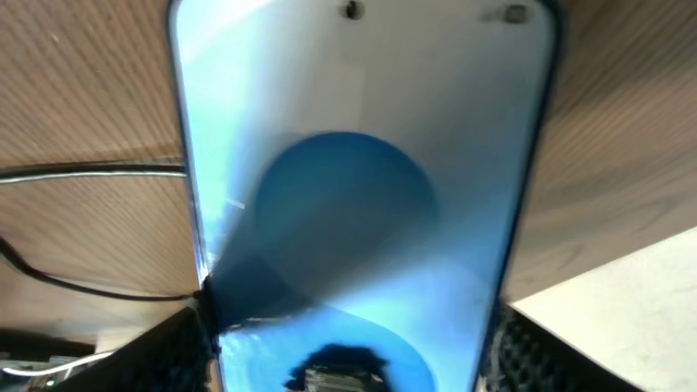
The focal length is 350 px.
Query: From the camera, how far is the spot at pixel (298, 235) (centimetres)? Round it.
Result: The camera sees the spot at pixel (298, 235) at a depth of 8 centimetres.
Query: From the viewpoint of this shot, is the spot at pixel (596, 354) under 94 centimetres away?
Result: Yes
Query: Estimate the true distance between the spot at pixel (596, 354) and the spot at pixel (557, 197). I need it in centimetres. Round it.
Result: Between the spot at pixel (596, 354) and the spot at pixel (557, 197), the distance is 38 centimetres.
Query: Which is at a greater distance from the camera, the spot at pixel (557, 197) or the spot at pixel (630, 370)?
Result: Depth comparison of the spot at pixel (557, 197) and the spot at pixel (630, 370): the farther is the spot at pixel (630, 370).
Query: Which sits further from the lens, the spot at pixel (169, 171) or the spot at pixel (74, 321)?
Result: Out of the spot at pixel (74, 321) and the spot at pixel (169, 171), the one further from the camera is the spot at pixel (74, 321).
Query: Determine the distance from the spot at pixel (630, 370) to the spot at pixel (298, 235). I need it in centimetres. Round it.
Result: The distance of the spot at pixel (630, 370) from the spot at pixel (298, 235) is about 54 centimetres.
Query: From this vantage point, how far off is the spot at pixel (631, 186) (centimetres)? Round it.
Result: In camera coordinates, the spot at pixel (631, 186) has a depth of 23 centimetres.
